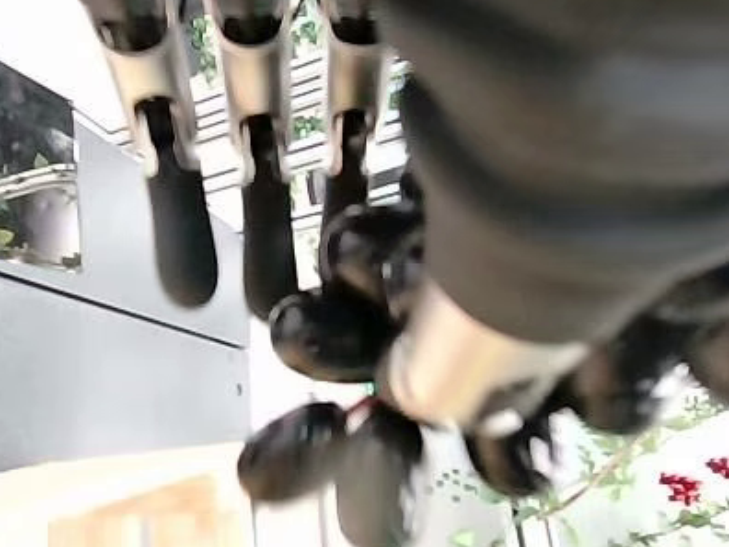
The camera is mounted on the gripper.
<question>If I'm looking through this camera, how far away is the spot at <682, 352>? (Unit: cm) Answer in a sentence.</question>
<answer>The spot at <682, 352> sits 9 cm from the camera.</answer>
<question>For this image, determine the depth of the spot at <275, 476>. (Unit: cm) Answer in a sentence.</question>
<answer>In camera coordinates, the spot at <275, 476> has a depth of 11 cm.</answer>
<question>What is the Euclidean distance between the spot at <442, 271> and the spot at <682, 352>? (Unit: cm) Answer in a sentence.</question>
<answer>The estimated distance from the spot at <682, 352> to the spot at <442, 271> is 5 cm.</answer>
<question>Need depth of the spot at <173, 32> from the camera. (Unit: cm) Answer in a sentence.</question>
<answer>The spot at <173, 32> has a depth from the camera of 12 cm.</answer>
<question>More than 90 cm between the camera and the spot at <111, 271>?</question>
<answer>No</answer>
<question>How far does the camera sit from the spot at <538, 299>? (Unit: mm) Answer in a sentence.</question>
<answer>The estimated depth of the spot at <538, 299> from the camera is 67 mm.</answer>
